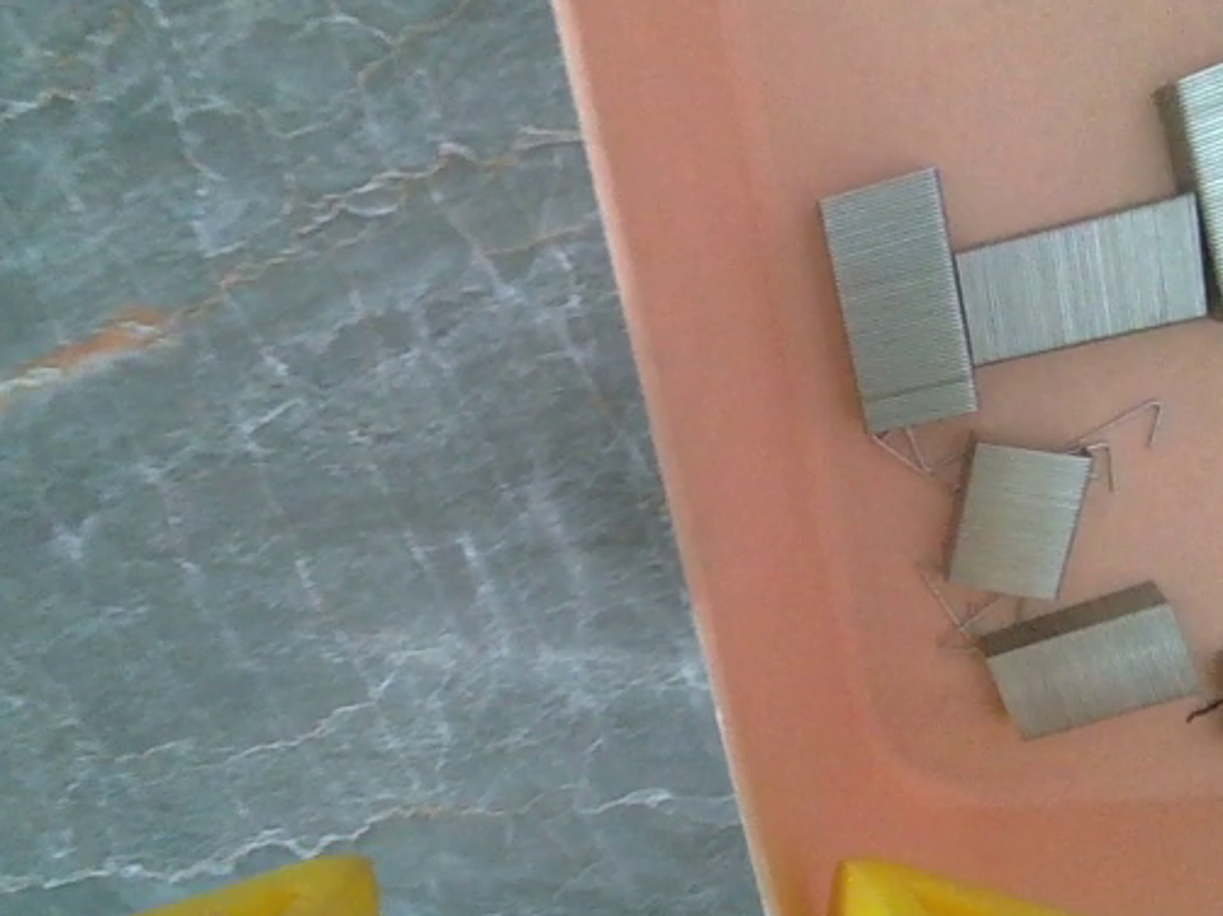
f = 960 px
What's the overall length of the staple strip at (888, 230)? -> ~2.7 centimeters
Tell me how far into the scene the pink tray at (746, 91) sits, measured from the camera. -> ~10.5 centimeters
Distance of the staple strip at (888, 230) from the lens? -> ~10.5 centimeters
